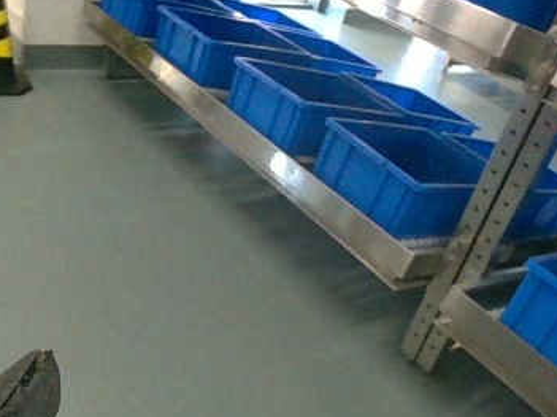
Which lies at the greater depth: the spot at (429,191) or the spot at (256,164)?
spot at (256,164)
Depth of the spot at (421,327) minus depth of the spot at (513,145) (metres)?
0.28
The spot at (173,21) — depth (metres)?
2.24
depth from camera for the spot at (556,48)
Answer in metres.
1.29
Quick one: depth of the spot at (554,376) (metres)?
1.27
